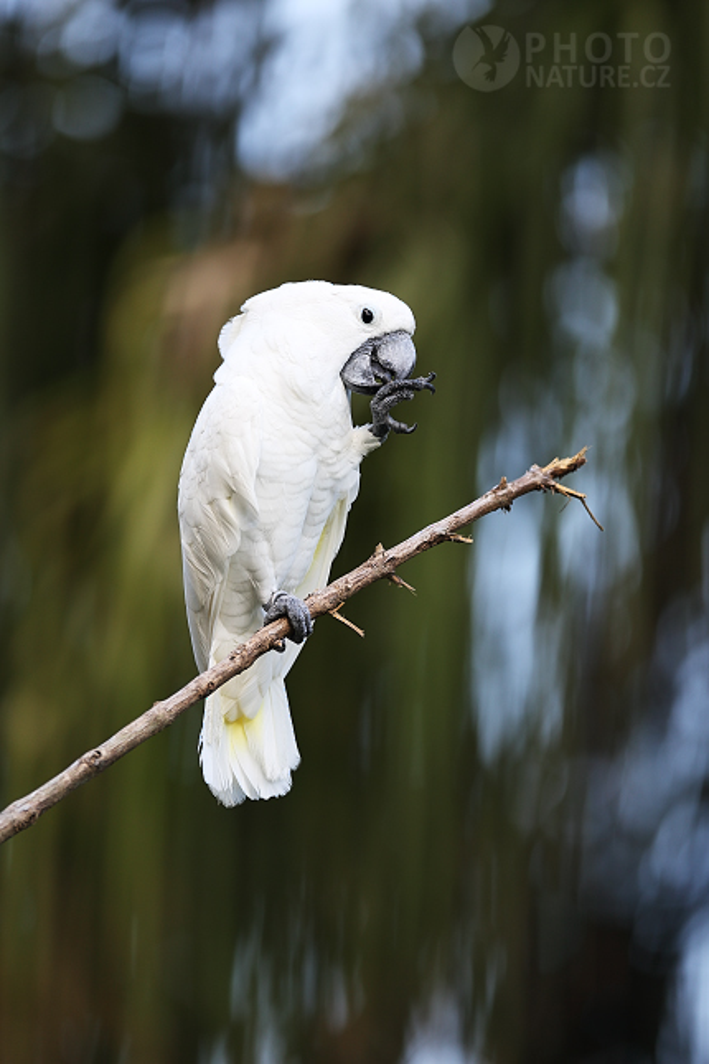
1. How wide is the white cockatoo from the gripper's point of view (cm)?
13.4
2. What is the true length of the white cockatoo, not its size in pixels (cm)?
42.0
